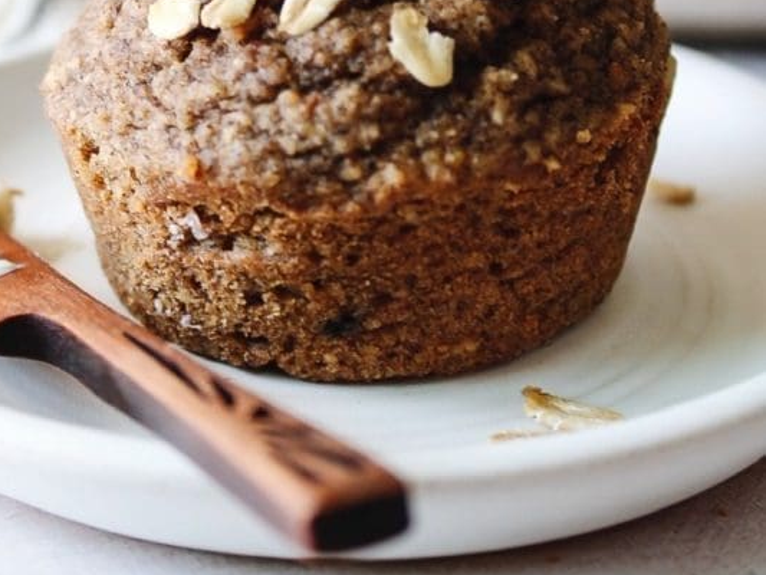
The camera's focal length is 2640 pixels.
Along the camera's viewing axis, the buckwheat muffin seen at (362, 112) is 12 inches out.
Relative to the camera, point (84, 75) sits at a depth of 13 inches.
In the depth comparison of the wooden knife handle seen at (200, 411) and point (181, 255), the closer one is the wooden knife handle seen at (200, 411).
Relative to the camera, point (611, 332) sits at a depth of 13 inches.
A string stretched from the buckwheat muffin seen at (362, 112) to the wooden knife handle seen at (200, 411) would measure 2 inches.
Relative to the camera, point (374, 95) sits at a depth of 12 inches.
The distance separating point (374, 95) and point (611, 332) is roughly 2 inches.
